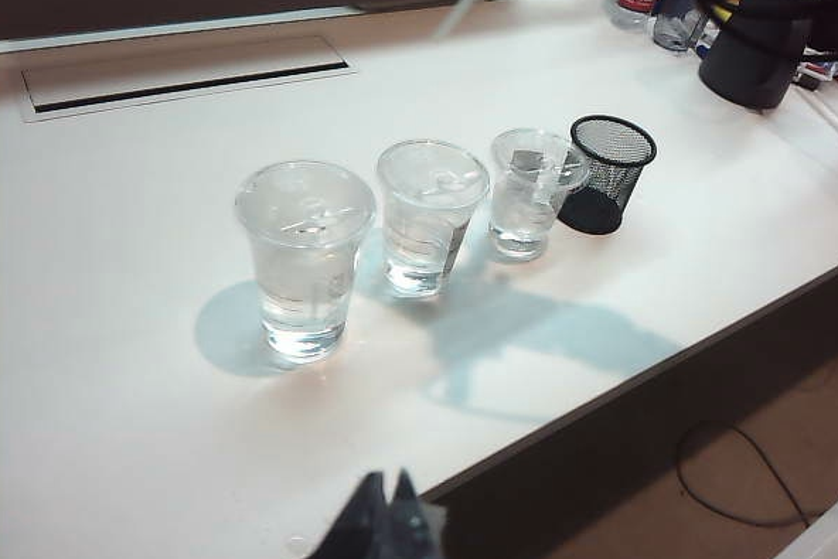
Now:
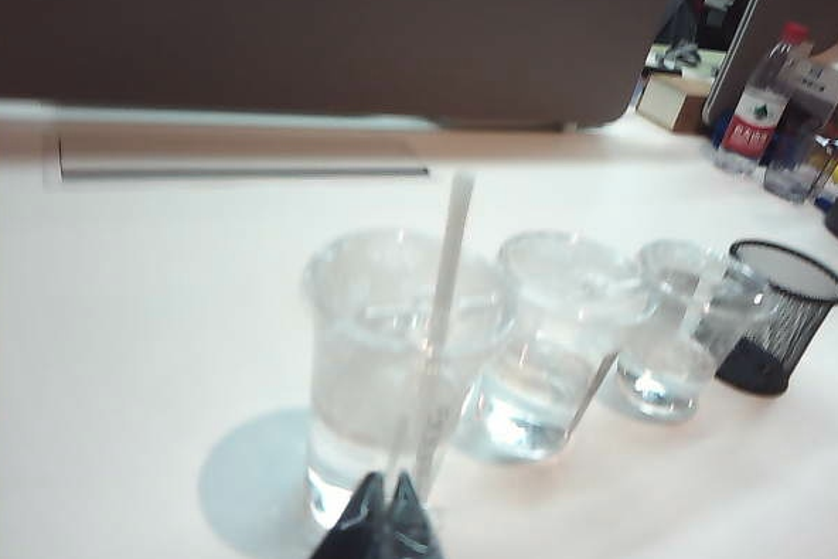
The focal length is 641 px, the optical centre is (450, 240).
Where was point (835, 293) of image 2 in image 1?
[647, 155]
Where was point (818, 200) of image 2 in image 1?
[698, 48]
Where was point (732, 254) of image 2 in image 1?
[572, 131]
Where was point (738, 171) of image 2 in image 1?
[632, 25]
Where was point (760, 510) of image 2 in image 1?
[577, 313]
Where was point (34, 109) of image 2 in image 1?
out of view
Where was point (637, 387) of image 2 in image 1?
[500, 239]
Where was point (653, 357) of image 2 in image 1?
[507, 218]
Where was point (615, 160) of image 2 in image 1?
[520, 27]
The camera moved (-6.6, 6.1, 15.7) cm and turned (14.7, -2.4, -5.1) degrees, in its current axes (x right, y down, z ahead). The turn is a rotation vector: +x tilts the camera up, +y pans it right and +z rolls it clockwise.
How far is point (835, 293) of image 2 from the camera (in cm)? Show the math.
Same point in image 1: (647, 155)
Lens distortion: small
Without the rotation = (647, 155) rotated by (-14.7, 2.4, 5.1) degrees = (677, 340)
Parallax in x = 677 - 835 = -158 px
Pixels from centre = 677 - 450 = 227 px
Depth = (focal length × move right - pixels from centre × move ahead) / parallax = (641 × (-6.6) - 227 × 15.7) / (-158) = (-4230.6 - 3563.9) / (-158) = -7794.5 / (-158) = 49.3 cm
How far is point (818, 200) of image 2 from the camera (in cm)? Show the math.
Same point in image 1: (698, 48)
Lens distortion: small
Without the rotation = (698, 48) rotated by (-14.7, 2.4, 5.1) degrees = (728, 239)
Parallax in x = 728 - 818 = -90 px
Pixels from centre = 728 - 450 = 278 px
Depth = (focal length × move right - pixels from centre × move ahead) / parallax = (641 × (-6.6) - 278 × 15.7) / (-90) = (-4230.6 - 4364.6) / (-90) = -8595.2 / (-90) = 95.5 cm
